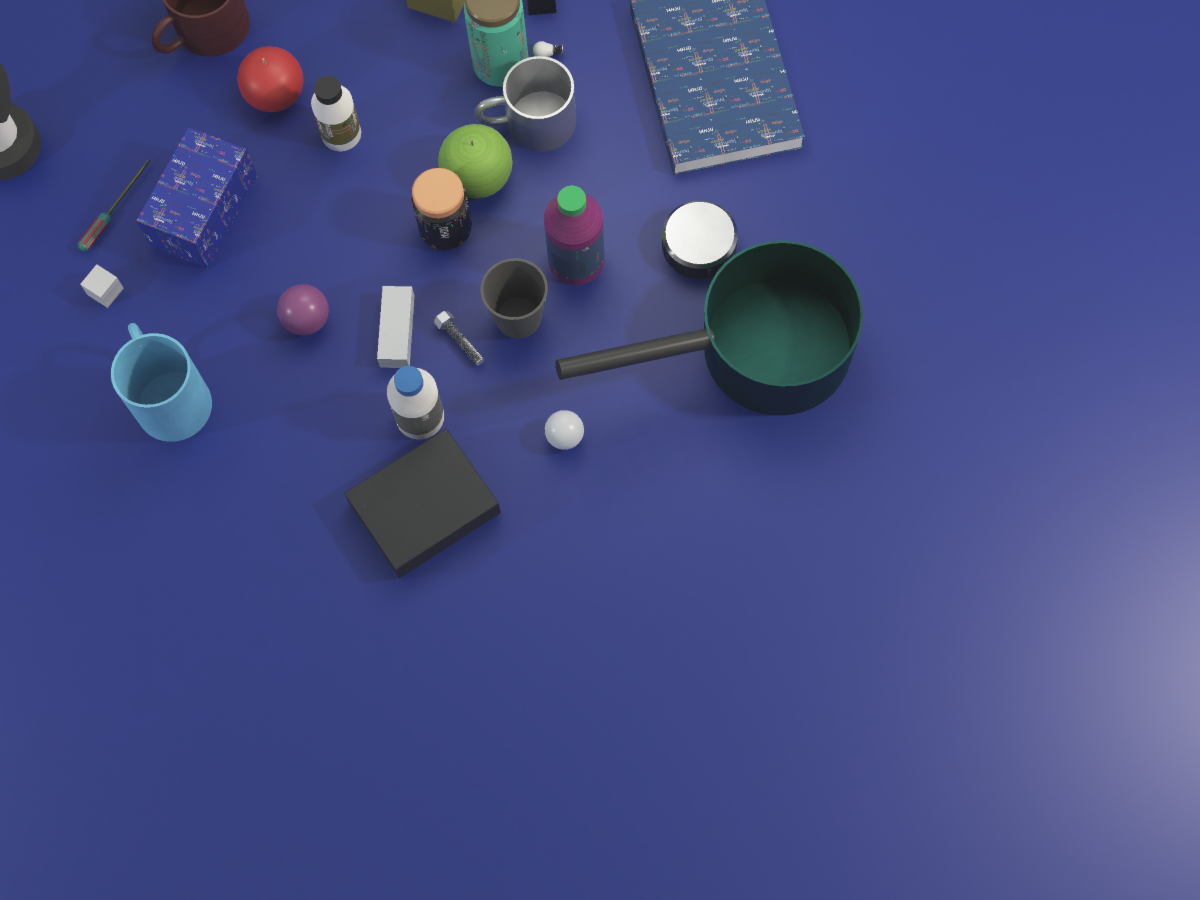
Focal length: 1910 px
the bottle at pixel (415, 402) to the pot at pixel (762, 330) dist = 0.40 metres
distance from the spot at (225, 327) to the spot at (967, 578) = 0.87 metres
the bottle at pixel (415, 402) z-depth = 2.02 metres
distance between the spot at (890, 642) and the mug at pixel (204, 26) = 1.05 metres
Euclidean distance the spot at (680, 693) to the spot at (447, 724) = 0.25 metres
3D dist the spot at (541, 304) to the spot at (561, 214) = 0.10 metres
